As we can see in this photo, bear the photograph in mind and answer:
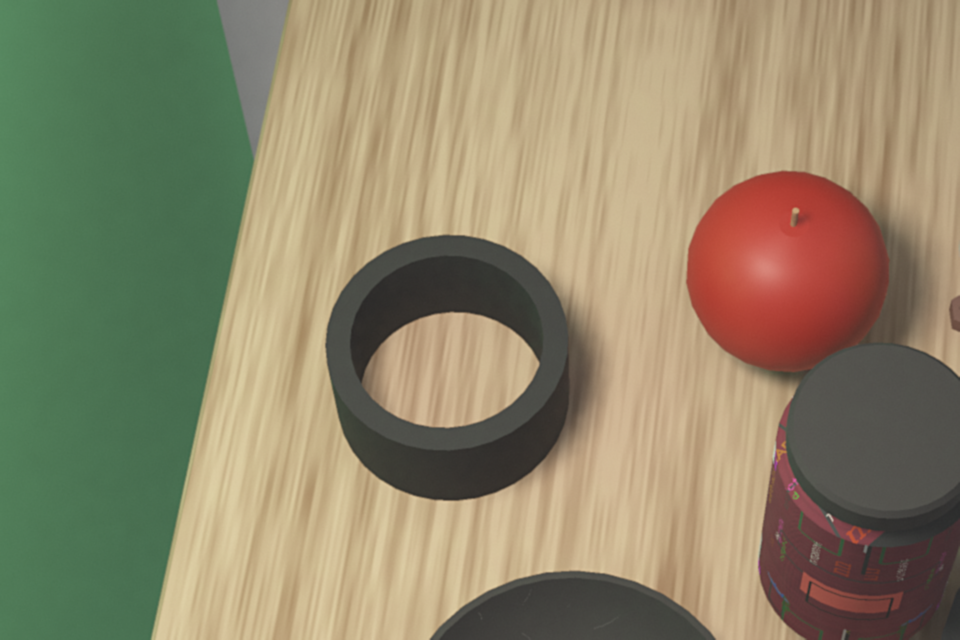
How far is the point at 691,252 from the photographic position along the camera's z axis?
3.162 ft

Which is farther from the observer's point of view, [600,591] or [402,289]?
[402,289]

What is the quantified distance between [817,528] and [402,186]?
0.28 metres

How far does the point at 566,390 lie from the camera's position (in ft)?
3.17

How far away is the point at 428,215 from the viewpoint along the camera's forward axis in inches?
40.65

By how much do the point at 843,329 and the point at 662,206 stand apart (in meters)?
0.12

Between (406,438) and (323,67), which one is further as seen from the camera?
(323,67)

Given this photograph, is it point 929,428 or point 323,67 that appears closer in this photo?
point 929,428

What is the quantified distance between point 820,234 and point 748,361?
2.43 inches

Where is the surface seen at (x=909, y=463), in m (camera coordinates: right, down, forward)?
(0.146, 0.049, 0.827)

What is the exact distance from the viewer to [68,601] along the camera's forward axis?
1399 mm

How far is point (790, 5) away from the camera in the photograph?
3.529 feet

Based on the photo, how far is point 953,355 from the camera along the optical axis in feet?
3.25

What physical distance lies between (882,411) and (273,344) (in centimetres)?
28.2

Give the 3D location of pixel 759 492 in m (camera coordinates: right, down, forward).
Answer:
(0.111, 0.069, 0.966)

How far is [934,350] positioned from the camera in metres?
0.99

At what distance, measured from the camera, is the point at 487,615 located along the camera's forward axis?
0.92m

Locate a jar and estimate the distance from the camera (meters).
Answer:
(864, 496), 0.822 meters
